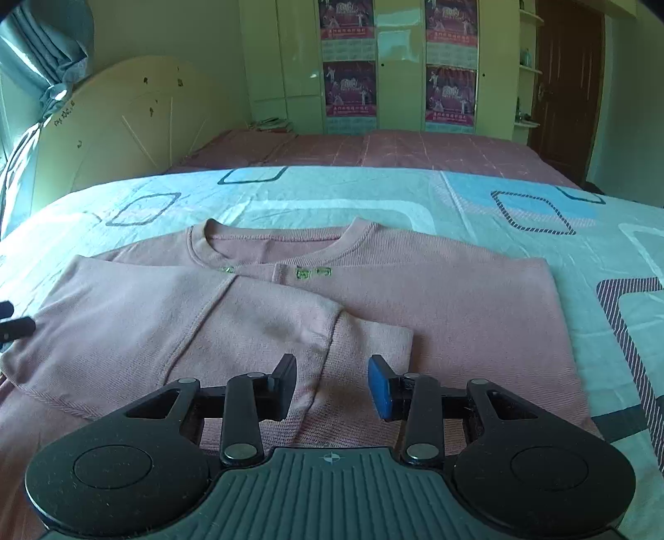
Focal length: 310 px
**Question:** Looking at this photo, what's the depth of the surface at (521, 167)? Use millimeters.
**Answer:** 1117 millimeters.

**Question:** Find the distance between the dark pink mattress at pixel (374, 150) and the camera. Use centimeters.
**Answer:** 132.8 centimeters.

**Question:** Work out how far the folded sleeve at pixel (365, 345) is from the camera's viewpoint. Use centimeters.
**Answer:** 20.1 centimeters.

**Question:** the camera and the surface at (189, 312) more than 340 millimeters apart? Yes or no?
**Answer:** No.

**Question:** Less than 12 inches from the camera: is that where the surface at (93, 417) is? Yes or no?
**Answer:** Yes.

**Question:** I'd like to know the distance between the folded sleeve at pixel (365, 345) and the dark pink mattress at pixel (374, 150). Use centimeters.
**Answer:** 132.3 centimeters.

